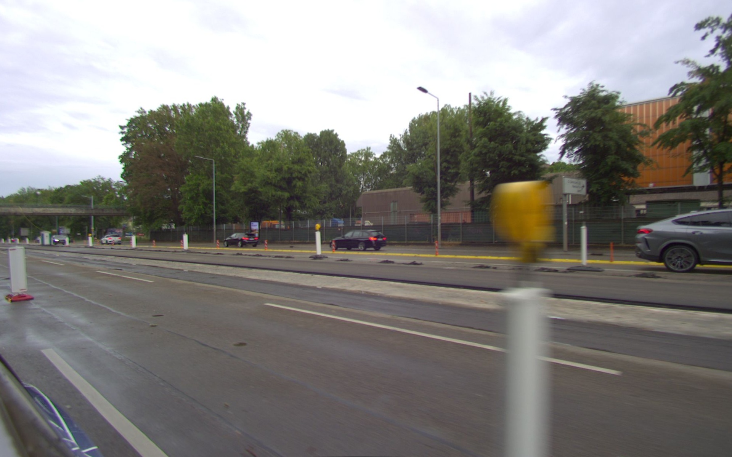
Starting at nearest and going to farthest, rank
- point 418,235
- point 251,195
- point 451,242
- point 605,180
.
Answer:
point 605,180
point 451,242
point 418,235
point 251,195

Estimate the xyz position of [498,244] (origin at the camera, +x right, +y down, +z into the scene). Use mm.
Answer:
(9462, 1161, 26120)

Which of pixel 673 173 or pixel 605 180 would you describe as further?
pixel 673 173

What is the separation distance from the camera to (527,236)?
25105 mm

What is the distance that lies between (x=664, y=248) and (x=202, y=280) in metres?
12.5

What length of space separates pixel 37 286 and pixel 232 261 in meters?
6.98

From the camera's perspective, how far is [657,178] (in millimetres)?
36328

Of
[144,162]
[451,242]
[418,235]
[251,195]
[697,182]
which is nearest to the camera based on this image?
[451,242]

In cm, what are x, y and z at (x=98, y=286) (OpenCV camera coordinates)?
(-634, 140, 922)

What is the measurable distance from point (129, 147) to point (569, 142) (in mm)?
72419

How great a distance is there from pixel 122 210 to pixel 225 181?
80.6ft

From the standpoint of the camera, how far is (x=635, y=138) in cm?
2130

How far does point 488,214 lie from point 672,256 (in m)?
16.8

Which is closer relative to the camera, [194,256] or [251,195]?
[194,256]

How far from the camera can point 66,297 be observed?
7.85 meters

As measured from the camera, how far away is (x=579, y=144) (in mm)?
23342

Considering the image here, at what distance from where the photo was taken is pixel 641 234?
10.7 metres

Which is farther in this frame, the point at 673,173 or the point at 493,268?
the point at 673,173

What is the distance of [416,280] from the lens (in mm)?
9258

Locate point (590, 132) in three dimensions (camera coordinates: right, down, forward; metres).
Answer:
(13.10, -5.26, 21.67)

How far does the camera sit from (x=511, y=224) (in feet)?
84.8

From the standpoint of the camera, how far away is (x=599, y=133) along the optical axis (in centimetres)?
2111

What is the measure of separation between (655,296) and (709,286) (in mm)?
1166
